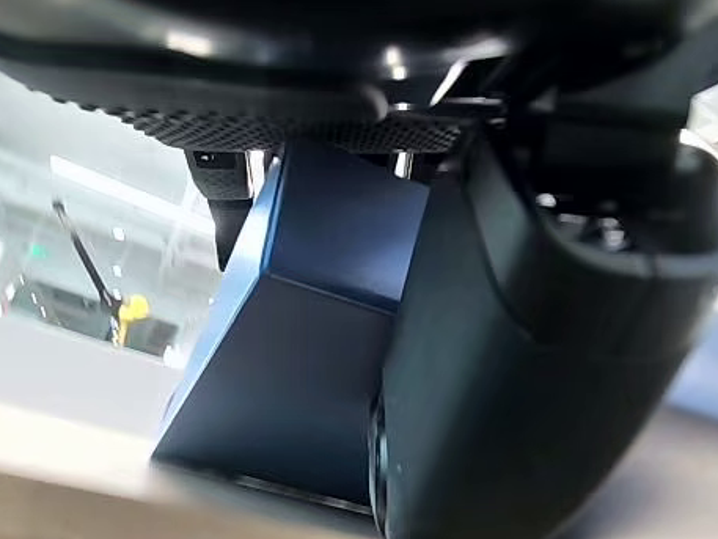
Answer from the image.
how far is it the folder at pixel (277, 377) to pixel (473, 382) 2.1 inches
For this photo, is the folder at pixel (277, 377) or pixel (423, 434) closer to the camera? pixel (423, 434)
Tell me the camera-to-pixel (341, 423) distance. 4.2 inches
